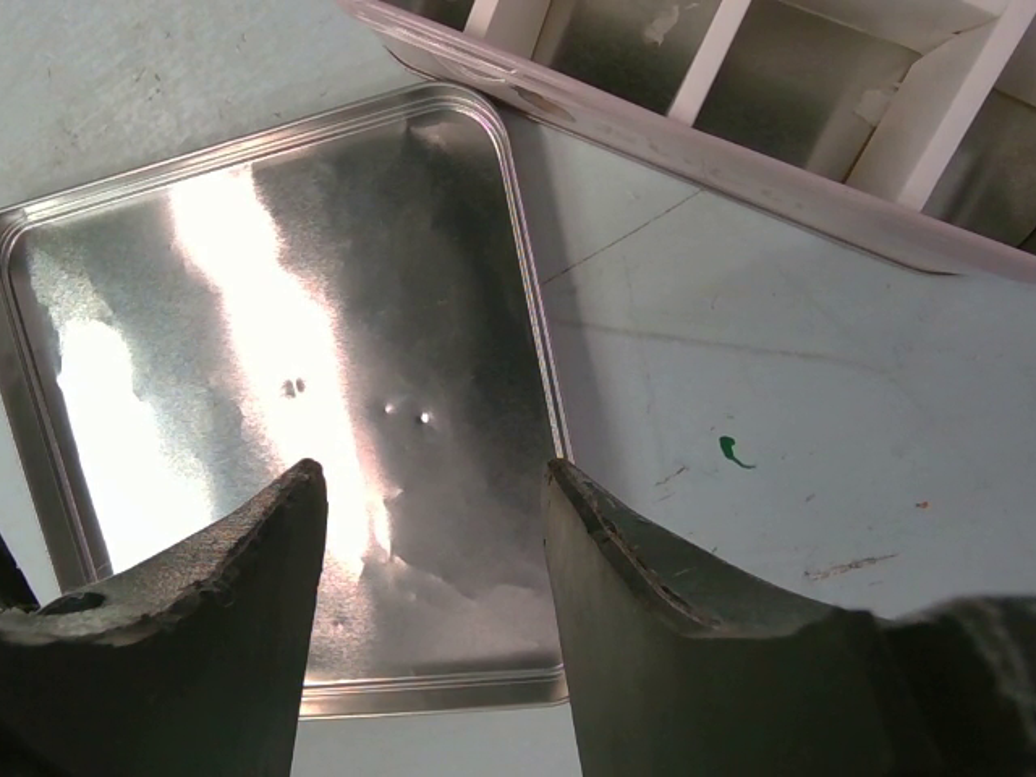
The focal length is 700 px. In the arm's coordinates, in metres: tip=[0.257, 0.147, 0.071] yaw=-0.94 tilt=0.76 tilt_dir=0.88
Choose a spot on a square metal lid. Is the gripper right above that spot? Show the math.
Square metal lid: pixel (275, 356)
Going straight down, the gripper lands at: (481, 415)
Error right in the image ≈ -0.066 m
Error up in the image ≈ 0.016 m
Image right, in the arm's axes = (cos(yaw), sin(yaw)) = (cos(-0.94), sin(-0.94)) = (0.590, -0.808)
Image up, in the arm's axes = (-sin(yaw), cos(yaw)) = (0.808, 0.590)
Move = error right × image right + error up × image up = -0.066 × (0.590, -0.808) + 0.016 × (0.808, 0.590) = (-0.026, 0.063) m
Target = tip + move = (0.257, 0.147) + (-0.026, 0.063) = (0.231, 0.210) m
Distance to move = √((-0.026)² + 0.063²) = 0.068 m
Lined up (within 0.02 m)? 0.068 ≥ 0.02, so no
